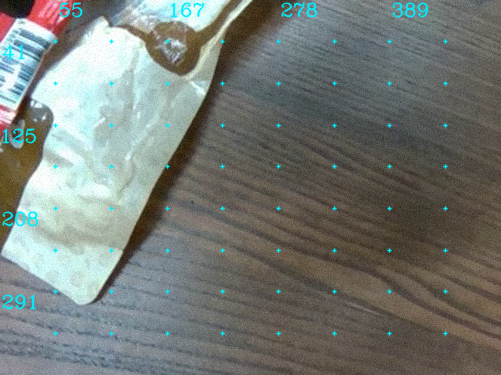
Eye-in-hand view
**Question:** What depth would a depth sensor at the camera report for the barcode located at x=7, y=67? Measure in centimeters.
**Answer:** 18.2 cm

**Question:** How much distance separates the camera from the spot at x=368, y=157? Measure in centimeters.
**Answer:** 21.5 cm

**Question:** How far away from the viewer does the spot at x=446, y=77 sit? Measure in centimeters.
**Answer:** 22.3 cm

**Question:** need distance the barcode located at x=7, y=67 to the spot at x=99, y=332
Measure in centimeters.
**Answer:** 10.7 cm

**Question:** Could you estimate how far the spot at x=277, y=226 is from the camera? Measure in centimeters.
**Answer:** 20.8 cm

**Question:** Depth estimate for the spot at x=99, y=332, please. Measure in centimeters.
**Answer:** 20.0 cm

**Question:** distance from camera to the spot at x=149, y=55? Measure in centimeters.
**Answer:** 20.2 cm

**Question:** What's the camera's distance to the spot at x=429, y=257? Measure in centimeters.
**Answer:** 20.4 cm

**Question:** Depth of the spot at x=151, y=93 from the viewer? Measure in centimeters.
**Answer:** 20.0 cm

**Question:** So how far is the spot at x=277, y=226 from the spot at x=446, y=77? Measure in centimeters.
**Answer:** 11.1 cm

